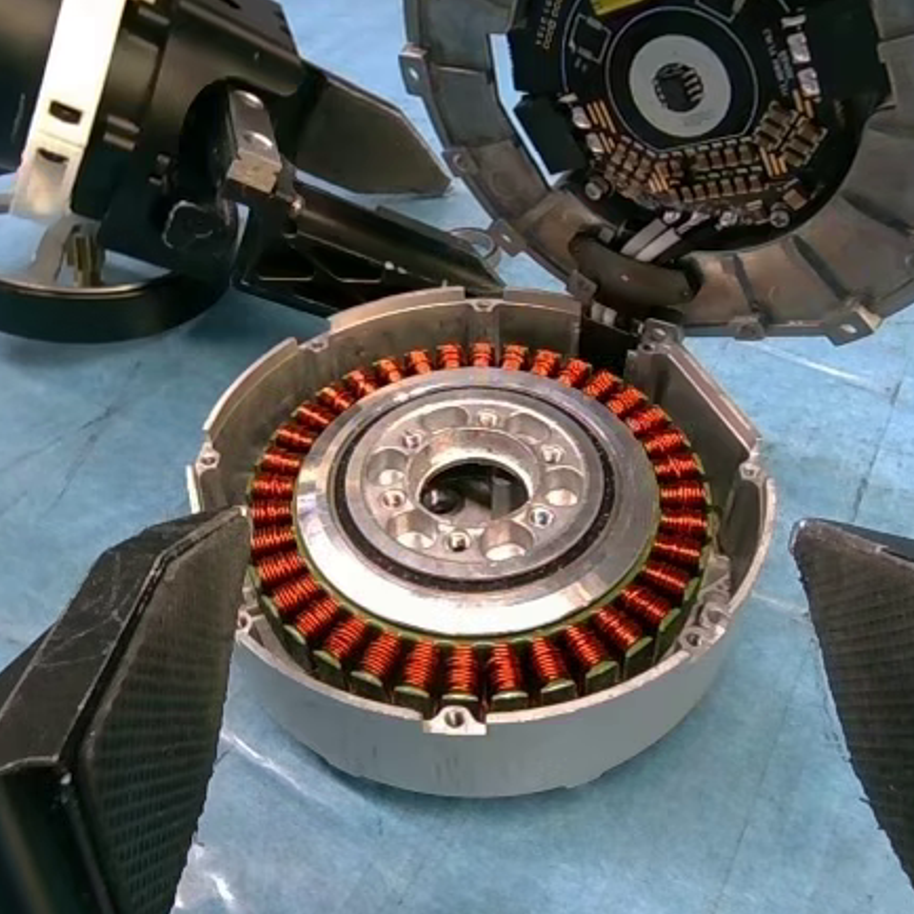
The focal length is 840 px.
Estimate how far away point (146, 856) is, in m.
0.070
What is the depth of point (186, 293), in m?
0.222
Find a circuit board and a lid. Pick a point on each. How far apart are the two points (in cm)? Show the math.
Circuit board: at (696, 81), depth ≈ 12.2 cm
Lid: at (784, 137), depth ≈ 12.1 cm
Difference across the image ≈ 1.5 cm
Depth difference = 12.2 - 12.1 = 0.1 cm
Total distance = √(difference across the image² + depth difference²) = √(1.5² + 0.1²) = 1.5 cm
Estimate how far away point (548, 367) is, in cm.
16.4
